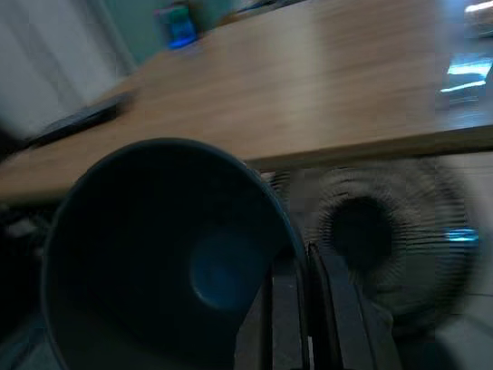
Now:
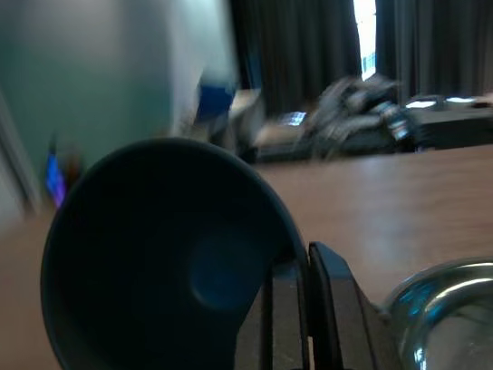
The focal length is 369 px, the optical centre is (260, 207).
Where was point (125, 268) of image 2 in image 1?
moved
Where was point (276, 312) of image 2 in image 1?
on the gripper
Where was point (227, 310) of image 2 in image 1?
moved
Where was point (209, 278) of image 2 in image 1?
moved
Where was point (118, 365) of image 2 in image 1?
on the gripper
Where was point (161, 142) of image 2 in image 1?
on the gripper
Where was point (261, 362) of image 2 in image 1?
on the gripper
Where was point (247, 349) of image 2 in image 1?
on the gripper
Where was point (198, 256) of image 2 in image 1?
moved
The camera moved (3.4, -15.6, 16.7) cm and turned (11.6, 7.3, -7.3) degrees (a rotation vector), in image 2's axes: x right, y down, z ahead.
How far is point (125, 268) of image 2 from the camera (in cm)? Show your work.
In image 1: it moved, so can't triangulate
Depth ≈ 14.1 cm
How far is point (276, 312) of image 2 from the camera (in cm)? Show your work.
In image 1: it moves with the camera, so can't triangulate
Depth ≈ 7.5 cm
